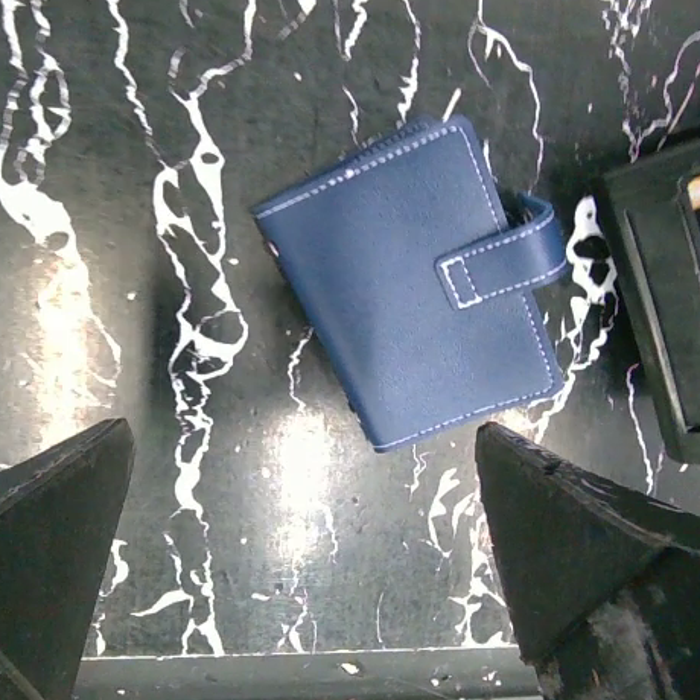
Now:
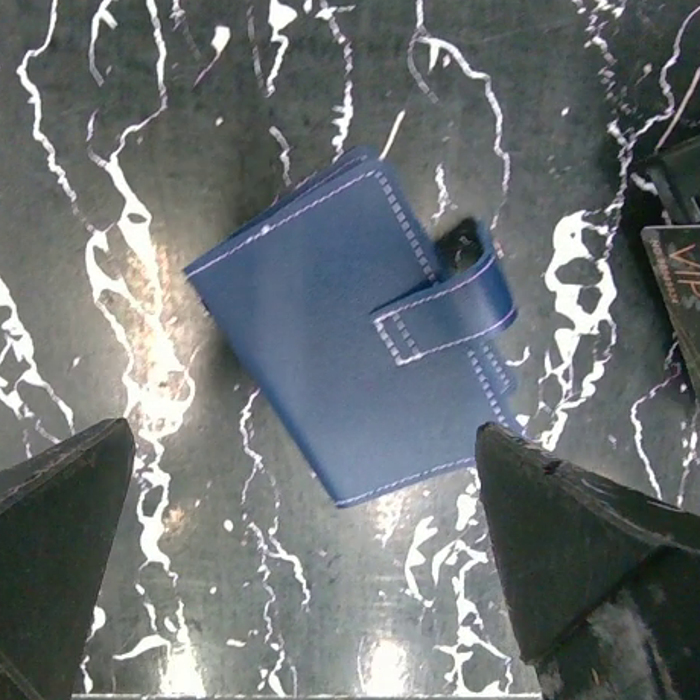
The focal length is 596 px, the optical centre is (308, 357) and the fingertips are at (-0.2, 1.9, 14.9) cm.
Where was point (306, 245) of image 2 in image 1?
[384, 191]
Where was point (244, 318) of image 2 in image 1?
[313, 259]
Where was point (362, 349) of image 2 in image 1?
[425, 292]
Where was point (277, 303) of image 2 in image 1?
[348, 245]
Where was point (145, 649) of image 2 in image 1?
[166, 604]
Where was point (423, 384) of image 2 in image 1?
[476, 329]
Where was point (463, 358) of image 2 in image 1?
[516, 303]
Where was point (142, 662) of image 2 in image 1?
[161, 619]
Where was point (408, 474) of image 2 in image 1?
[450, 417]
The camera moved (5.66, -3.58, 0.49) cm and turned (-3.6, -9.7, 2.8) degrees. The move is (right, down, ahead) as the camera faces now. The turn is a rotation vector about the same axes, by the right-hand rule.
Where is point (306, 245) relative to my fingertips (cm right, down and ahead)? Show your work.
Match in image 1: (384, 191)
Lens distortion: small
Without the rotation = (384, 191) rotated by (3.6, 9.7, -2.8) degrees = (483, 137)
Disparity in x = 483 - 306 = 177 px
Pixels from centre = 483 - 308 = 175 px
Depth = (focal length * move right - pixels from centre * move ahead) / disparity = (596 * 5.66 - 175 * 0.49) / 177 = (3373.36 - 85.75) / 177 = 3287.61 / 177 = 18.6 cm
Right of the camera = (x - centre x) * depth / focal length = (306 - 308) * 18.6 / 596 = -0.1 cm
Down from the camera = (y - centre y) * depth / focal length = (245 - 357) * 18.6 / 596 = -3.5 cm
Offset = (right, down, depth) - fingertips = (-0.1, -3.5, 18.6) - (-0.2, 1.9, 14.9) = (0.1, -5.4, 3.7) cm
Between the fingers? no
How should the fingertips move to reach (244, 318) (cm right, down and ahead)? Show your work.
Match in image 1: (313, 259)
Lens distortion: small
Without the rotation = (313, 259) rotated by (3.6, 9.7, -2.8) degrees = (410, 216)
Disparity in x = 410 - 244 = 166 px
Pixels from centre = 410 - 308 = 102 px
Depth = (focal length * move right - pixels from centre * move ahead) / disparity = (596 * 5.66 - 102 * 0.49) / 166 = (3373.36 - 49.98) / 166 = 3323.38 / 166 = 20.0 cm
Right of the camera = (x - centre x) * depth / focal length = (244 - 308) * 20.0 / 596 = -2.1 cm
Down from the camera = (y - centre y) * depth / focal length = (318 - 357) * 20.0 / 596 = -1.3 cm
Offset = (right, down, depth) - fingertips = (-2.1, -1.3, 20.0) - (-0.2, 1.9, 14.9) = (-1.9, -3.2, 5.1) cm
Between the fingers? no
